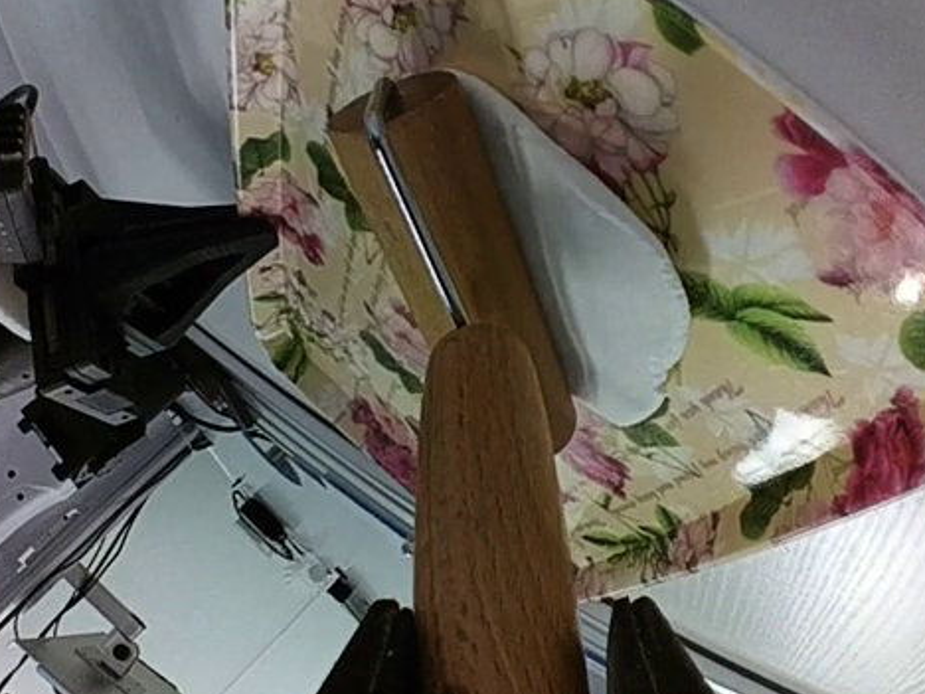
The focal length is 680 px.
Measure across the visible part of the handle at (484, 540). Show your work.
Physical span: about 2.2 cm
Opposite edges: (418, 541), (567, 539)
Span in pixels = sqrt((567 - 418)^2 + (541 - 539)^2) = 149 px
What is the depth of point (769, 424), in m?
0.16
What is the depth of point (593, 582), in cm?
27.2
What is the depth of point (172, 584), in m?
1.27
